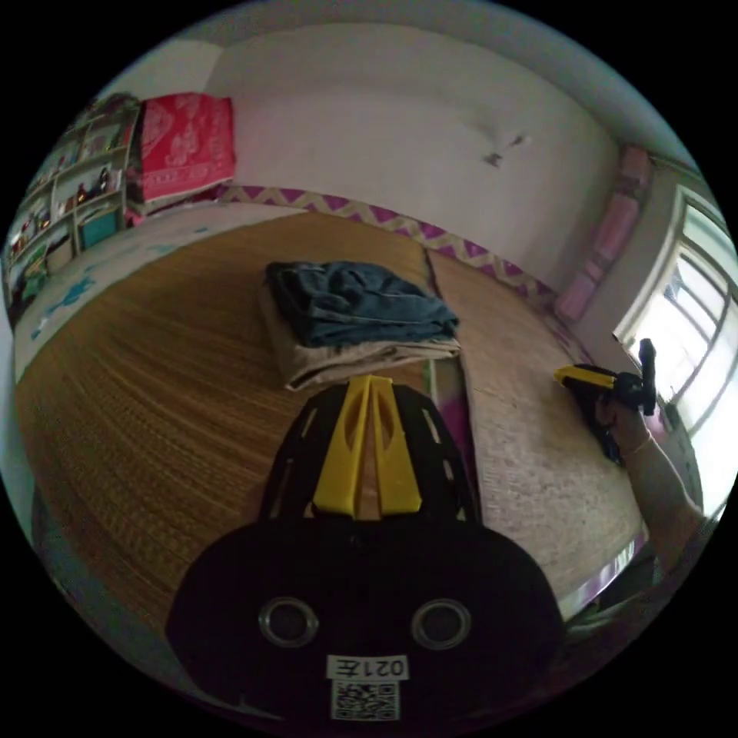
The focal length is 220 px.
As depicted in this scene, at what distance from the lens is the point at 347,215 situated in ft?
5.134

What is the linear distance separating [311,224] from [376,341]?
1.248 meters

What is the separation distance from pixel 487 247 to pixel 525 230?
1.390 feet

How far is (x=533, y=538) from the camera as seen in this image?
25.4cm

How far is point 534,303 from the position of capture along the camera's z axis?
1674 millimetres

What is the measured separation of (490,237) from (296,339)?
201.7 centimetres

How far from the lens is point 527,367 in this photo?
0.675 meters

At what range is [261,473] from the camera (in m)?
0.238

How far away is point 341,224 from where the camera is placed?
132.7cm

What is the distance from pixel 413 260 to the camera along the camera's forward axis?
3.625ft

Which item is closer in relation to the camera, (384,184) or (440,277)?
(440,277)

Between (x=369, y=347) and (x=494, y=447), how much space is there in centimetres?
32.3

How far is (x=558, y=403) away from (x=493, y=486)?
51.3cm

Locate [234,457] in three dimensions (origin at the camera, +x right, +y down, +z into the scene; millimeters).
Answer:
(-183, 106, 239)

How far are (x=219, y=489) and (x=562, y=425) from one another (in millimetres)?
835

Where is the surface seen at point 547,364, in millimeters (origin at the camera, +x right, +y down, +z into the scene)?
(775, -51, 776)

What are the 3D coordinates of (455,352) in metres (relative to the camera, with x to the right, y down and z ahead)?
(0.217, -0.063, 0.547)

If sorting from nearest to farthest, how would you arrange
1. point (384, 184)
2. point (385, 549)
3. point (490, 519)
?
point (385, 549) < point (490, 519) < point (384, 184)

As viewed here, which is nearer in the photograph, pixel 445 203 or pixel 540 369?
pixel 540 369

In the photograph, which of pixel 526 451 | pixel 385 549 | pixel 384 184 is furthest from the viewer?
pixel 384 184

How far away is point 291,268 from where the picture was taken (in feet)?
1.511

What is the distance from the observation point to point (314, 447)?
0.079 m

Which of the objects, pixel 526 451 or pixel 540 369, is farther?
pixel 540 369
